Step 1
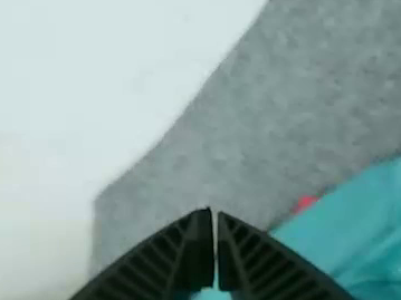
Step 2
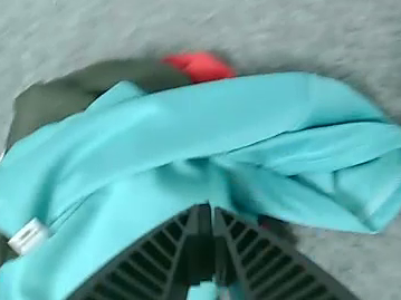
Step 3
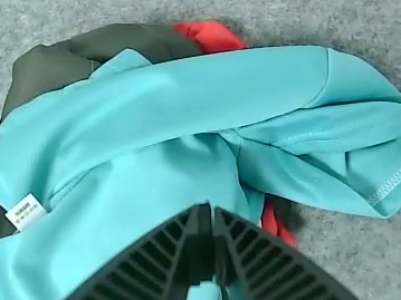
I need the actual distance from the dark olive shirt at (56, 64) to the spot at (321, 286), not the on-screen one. Approx. 0.202 metres.
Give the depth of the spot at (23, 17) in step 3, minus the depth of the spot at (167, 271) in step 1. 0.234 metres.
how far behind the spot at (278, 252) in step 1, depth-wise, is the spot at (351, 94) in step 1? Approx. 0.180 metres.
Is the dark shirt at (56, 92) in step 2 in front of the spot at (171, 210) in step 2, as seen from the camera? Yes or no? No.
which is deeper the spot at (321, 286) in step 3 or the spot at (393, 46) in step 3 The spot at (393, 46) in step 3.
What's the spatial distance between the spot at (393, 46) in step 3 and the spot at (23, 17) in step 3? Approx. 0.236 metres.
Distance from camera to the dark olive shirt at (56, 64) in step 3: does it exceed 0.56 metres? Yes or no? No.
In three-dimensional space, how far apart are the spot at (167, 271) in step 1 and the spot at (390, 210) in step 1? Approx. 0.156 metres.
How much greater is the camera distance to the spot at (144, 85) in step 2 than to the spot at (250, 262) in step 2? Approx. 0.175 metres.
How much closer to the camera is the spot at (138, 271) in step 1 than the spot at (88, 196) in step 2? 0.137 metres.
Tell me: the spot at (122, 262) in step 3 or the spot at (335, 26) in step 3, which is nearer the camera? The spot at (122, 262) in step 3.
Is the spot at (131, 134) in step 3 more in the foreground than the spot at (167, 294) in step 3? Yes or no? No.
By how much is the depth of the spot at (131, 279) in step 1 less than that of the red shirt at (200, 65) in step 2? 0.194 metres.
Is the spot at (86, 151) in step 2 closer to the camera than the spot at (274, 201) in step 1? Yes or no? Yes.
